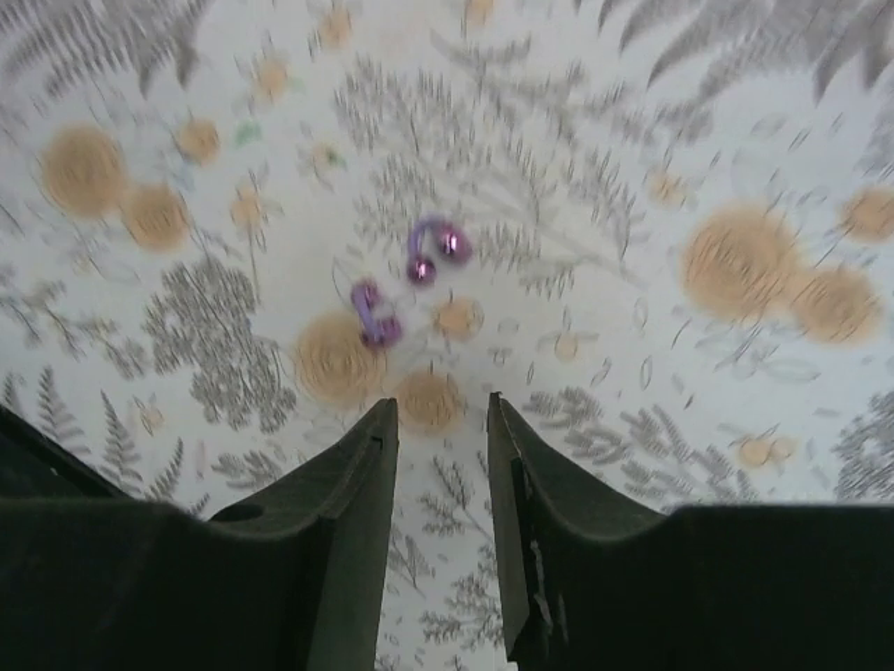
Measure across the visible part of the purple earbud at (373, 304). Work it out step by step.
Actual span ~ 2.9 cm
Edges: (366, 281), (386, 345)
Apparent span = sqrt((386 - 366)**2 + (345 - 281)**2) = 67 px
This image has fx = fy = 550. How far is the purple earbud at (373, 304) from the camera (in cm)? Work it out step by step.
Depth = focal length * actual span / apparent span = 550 * 2.9 / 67 = 23.8 cm
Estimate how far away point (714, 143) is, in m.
0.22
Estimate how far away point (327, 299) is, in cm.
24.0
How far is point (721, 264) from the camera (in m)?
0.22
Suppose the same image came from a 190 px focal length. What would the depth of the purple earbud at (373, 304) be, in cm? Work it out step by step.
Depth = focal length * actual span / apparent span = 190 * 2.9 / 67 = 8.2 cm
